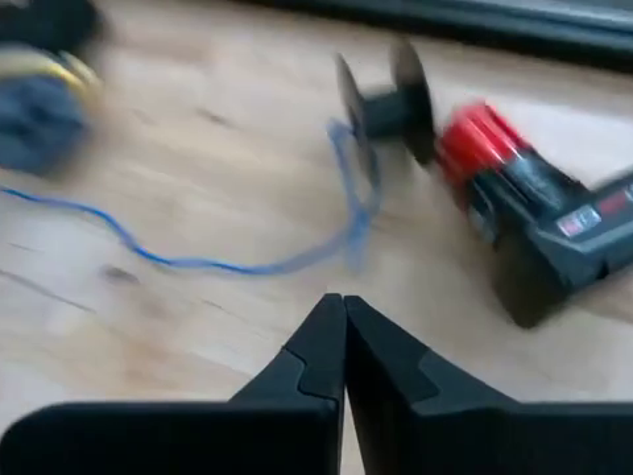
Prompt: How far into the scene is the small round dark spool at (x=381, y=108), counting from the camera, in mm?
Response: about 215 millimeters

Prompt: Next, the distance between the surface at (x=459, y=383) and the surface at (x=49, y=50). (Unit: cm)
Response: about 31.9 centimeters

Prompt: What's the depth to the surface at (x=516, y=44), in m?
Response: about 0.260 meters

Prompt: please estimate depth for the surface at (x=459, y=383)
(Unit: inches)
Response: about 2.5 inches

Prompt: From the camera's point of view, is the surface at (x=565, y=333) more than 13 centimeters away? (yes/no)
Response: yes

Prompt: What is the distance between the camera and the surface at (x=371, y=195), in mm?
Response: about 250 millimeters

